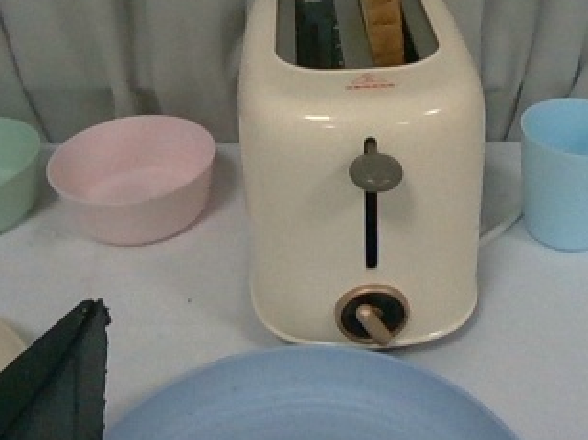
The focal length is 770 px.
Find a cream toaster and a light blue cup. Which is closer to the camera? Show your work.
Cream toaster: at (361, 154), depth ≈ 35.9 cm
Light blue cup: at (587, 196), depth ≈ 47.9 cm
Compare the depths: 35.9 < 47.9
Closer: cream toaster
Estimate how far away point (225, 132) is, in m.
0.618
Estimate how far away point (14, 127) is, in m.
0.585
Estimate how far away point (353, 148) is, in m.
0.358
